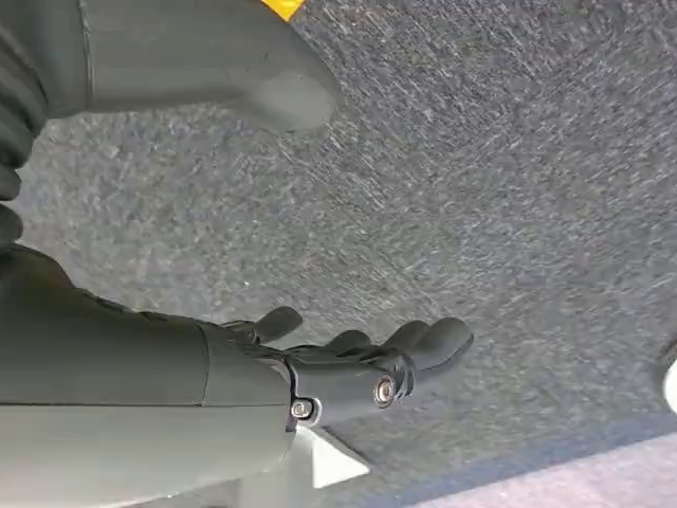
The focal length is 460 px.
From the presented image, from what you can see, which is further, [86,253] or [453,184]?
[86,253]

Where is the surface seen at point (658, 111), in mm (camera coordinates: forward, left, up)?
(562, -401, 178)

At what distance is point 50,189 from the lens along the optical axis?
819 millimetres

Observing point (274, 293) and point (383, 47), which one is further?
point (274, 293)

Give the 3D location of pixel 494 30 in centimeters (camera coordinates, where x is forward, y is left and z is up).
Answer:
(54.5, -18.7, 26.9)

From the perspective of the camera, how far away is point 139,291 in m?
0.936

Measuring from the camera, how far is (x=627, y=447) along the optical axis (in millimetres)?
910

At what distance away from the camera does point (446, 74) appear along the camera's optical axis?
0.584m

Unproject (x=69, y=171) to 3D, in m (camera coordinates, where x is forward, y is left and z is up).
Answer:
(0.790, 0.462, 0.141)

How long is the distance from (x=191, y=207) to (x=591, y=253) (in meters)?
0.649

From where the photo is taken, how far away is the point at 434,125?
0.625 m

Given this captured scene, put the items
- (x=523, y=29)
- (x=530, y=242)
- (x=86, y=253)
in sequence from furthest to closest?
(x=86, y=253) → (x=530, y=242) → (x=523, y=29)

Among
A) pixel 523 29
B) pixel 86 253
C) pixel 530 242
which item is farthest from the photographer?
pixel 86 253

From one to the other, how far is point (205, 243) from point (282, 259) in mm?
144

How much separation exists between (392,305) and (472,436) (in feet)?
1.292

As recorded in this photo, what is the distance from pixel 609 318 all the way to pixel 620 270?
0.317 ft

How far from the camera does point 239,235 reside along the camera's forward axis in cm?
80.3

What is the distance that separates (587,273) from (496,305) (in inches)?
5.88

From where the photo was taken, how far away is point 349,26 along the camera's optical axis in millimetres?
575

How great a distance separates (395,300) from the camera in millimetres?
817

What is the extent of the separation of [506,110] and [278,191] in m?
0.356

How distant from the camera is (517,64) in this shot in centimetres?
56.0

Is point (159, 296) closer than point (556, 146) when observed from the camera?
No
